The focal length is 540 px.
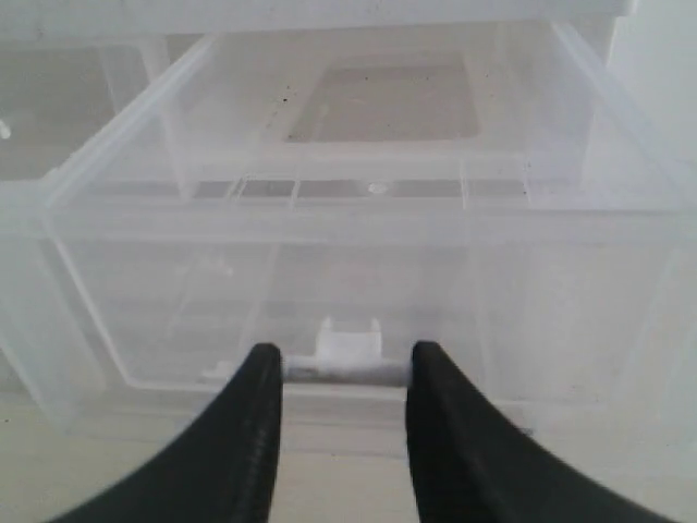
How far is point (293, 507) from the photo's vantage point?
2.41 inches

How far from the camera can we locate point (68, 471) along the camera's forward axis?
0.30 m

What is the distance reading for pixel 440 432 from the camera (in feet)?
0.26

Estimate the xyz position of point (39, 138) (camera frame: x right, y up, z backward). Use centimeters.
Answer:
(-14.1, 4.7, -25.0)

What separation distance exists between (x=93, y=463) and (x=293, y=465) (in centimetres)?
28.6

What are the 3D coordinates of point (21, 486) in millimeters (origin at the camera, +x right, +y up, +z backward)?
(-177, -134, -294)

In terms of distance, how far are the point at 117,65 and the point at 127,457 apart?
214 millimetres

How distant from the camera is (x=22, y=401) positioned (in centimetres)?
34.5

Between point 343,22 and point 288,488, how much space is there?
171 millimetres

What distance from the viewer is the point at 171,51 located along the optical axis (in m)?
0.22

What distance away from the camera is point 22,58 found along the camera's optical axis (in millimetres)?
226

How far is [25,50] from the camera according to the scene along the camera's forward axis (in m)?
0.22

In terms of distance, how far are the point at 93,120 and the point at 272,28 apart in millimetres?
97

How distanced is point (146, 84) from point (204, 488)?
199 millimetres

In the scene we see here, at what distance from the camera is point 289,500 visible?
0.06 m

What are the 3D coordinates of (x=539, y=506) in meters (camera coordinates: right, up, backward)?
(0.022, -0.030, -0.061)

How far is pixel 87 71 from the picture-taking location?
0.23 metres
